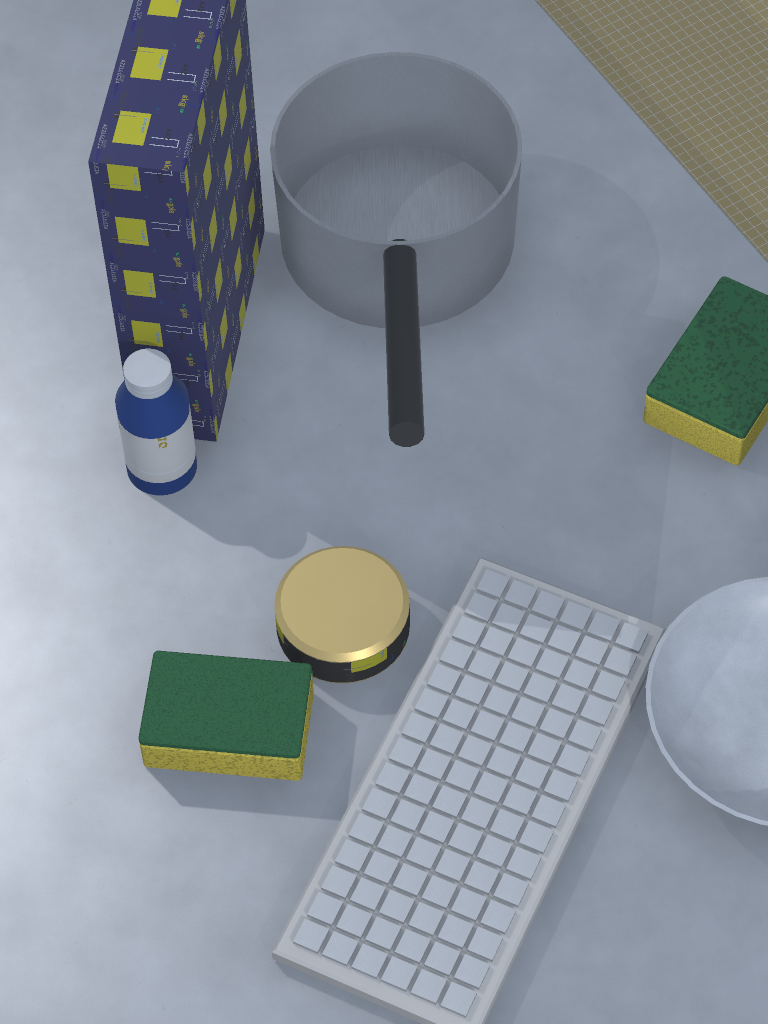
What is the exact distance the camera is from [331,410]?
5.800 feet

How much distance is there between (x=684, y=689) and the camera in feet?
5.363

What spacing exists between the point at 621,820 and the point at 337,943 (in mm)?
193

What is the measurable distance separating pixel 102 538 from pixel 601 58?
52.16 inches

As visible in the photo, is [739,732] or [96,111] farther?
[96,111]

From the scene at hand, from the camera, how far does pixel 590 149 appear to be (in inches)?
74.38

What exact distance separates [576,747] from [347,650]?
15.3cm

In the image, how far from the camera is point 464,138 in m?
1.860

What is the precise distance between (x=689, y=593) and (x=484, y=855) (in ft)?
0.773

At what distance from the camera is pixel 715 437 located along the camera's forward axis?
1.725 m

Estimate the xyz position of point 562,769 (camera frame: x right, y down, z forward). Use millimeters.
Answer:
(109, 157, 1602)

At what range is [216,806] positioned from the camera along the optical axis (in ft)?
5.277

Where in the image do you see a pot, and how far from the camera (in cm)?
[390,183], 186.9 cm

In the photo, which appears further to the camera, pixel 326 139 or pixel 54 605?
pixel 326 139

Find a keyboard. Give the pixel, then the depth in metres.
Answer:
(471, 799), 1.590 metres

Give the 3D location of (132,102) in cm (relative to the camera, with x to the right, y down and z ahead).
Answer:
(-14.9, -24.2, 155.1)

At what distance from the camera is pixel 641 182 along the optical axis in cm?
187.2

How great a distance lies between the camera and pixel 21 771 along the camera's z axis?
1.623m
